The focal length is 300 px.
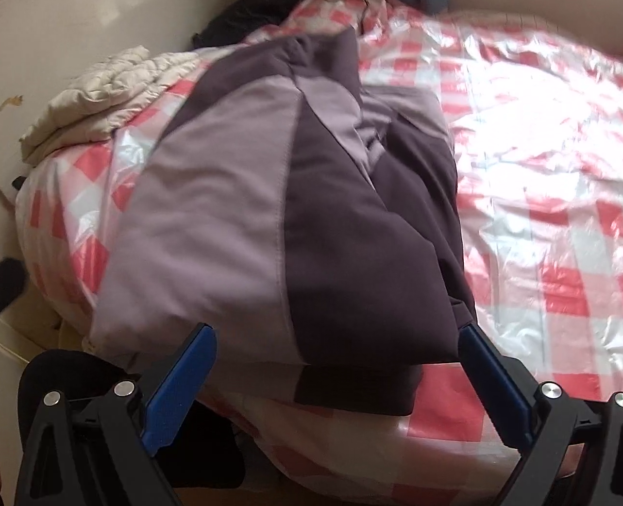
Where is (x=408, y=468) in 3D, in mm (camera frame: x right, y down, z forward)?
(78, 185, 196)

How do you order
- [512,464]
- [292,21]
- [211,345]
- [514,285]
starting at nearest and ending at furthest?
[211,345] → [512,464] → [514,285] → [292,21]

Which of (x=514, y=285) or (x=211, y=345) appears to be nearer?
(x=211, y=345)

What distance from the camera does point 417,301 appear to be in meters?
0.14

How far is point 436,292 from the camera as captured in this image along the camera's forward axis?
14.5cm

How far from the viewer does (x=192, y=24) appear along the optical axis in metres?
0.81

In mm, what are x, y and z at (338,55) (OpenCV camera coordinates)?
(24, -203, 259)

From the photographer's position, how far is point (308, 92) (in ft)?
0.73

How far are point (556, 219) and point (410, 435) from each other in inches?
12.13

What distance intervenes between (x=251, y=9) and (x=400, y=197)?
98.1 cm

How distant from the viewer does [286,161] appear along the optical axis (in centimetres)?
19.0

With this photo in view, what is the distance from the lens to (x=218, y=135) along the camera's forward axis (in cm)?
22.4

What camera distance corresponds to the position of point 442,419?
0.20 m

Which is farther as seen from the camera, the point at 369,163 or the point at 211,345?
the point at 369,163

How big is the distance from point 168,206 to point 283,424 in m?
0.21

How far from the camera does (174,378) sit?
0.08 m

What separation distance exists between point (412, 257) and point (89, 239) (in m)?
0.41

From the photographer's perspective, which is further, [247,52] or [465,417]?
[247,52]

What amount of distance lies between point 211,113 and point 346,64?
0.14 meters

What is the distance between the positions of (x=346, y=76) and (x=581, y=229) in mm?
342

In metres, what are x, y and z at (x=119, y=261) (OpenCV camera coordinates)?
(-0.159, 0.008, 0.211)

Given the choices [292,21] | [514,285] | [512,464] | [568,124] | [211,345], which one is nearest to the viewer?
[211,345]

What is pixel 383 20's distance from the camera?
76.6cm
